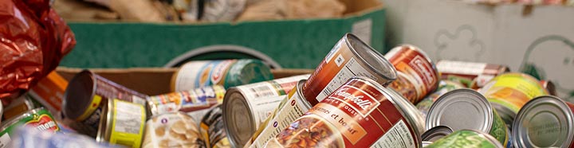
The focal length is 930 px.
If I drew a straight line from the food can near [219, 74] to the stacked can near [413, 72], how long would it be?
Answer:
25.9 cm.
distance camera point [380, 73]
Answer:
95.7 cm.
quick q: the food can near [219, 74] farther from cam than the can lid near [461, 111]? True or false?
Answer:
True.
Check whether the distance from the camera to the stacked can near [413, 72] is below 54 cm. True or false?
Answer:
False.
